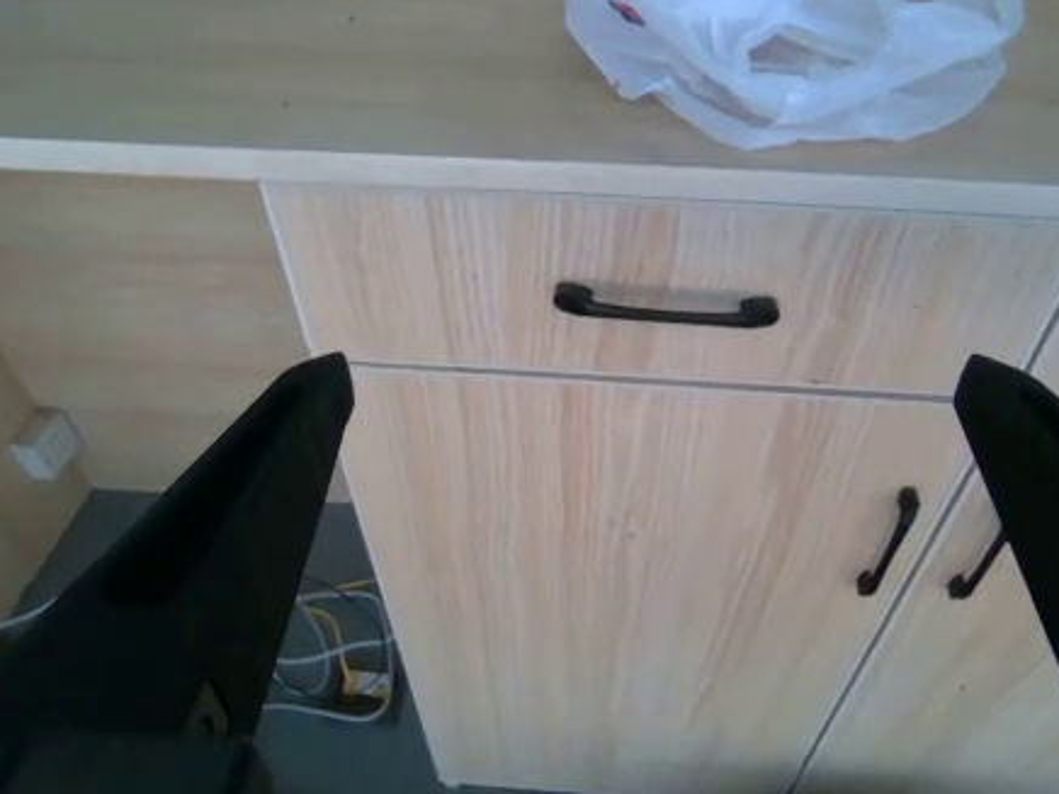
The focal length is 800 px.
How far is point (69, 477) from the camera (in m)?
1.368
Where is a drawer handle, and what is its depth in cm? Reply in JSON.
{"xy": [756, 314], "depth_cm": 45.6}
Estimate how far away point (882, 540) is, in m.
0.618
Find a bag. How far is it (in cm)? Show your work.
Pixel: (810, 47)
Edge pixels: (586, 53), (999, 53)
Apparent size = 999 - 586 = 413 px
Actual size ≈ 21.5 cm
Distance = focal length × actual size / apparent size = 800 × 21.5 / 413 = 41.6 cm
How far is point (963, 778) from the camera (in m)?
0.938
